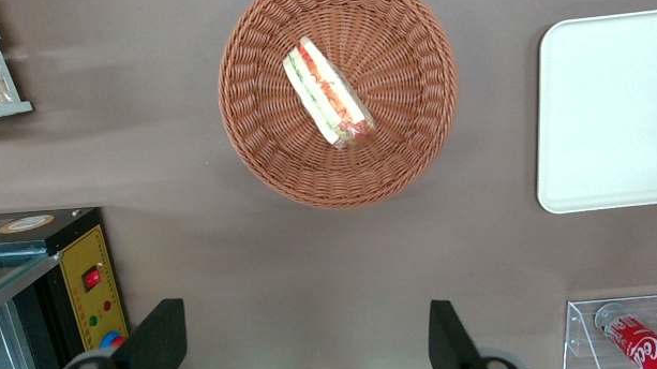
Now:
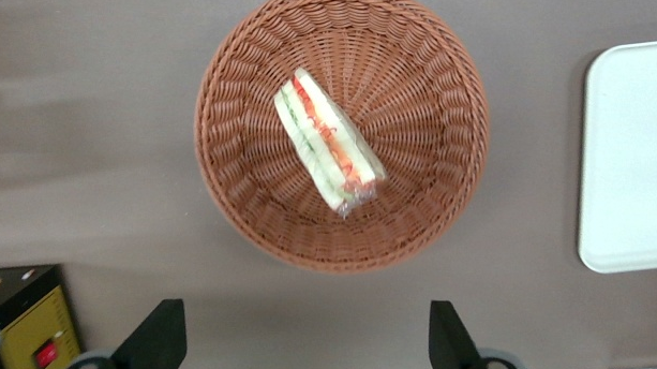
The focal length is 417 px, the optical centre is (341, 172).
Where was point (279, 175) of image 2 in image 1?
[286, 128]
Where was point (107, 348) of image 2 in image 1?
[138, 281]
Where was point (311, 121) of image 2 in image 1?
[313, 78]
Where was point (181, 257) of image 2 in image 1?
[203, 201]
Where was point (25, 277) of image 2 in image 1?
[73, 214]
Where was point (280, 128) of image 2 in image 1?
[287, 87]
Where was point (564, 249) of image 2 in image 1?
[525, 193]
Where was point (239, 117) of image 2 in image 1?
[254, 79]
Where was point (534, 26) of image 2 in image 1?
[496, 4]
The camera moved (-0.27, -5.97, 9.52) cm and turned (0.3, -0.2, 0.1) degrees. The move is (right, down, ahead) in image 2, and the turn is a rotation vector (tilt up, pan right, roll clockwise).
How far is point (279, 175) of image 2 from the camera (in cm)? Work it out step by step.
Same point in image 1: (286, 128)
Lens distortion: small
Corrected for the turn = (286, 128) rotated by (-0.3, 0.2, -0.1) degrees = (287, 130)
Disparity in y = 130 - 175 = -45 px
Pixels from centre = 130 - 172 = -42 px
Depth = (focal length × move down - pixels from centre × move ahead) / disparity = (417 × (-5.97) - (-42) × 9.52) / (-45) = (-2489.49 - (-399.84)) / (-45) = -2089.65 / (-45) = 46.4 cm
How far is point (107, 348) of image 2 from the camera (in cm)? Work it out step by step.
Same point in image 1: (138, 281)
Lens distortion: small
Corrected for the turn = (138, 281) rotated by (-0.3, 0.2, -0.1) degrees = (140, 284)
Disparity in y = 284 - 348 = -64 px
Pixels from centre = 284 - 172 = 112 px
Depth = (focal length × move down - pixels from centre × move ahead) / disparity = (417 × (-5.97) - 112 × 9.52) / (-64) = (-2489.49 - 1066.24) / (-64) = -3555.73 / (-64) = 55.6 cm
